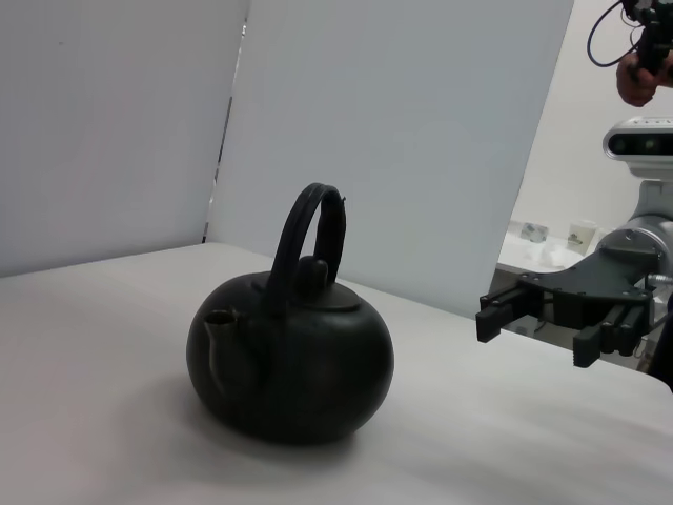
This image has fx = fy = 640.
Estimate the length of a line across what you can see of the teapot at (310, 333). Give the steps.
True size ≈ 11.9 cm
Endpoints: (245, 275), (383, 399)
Apparent size = √((383 - 245)² + (399 - 275)²) = 186 px
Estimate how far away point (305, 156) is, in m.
0.862
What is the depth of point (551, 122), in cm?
227.8
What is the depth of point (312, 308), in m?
0.381
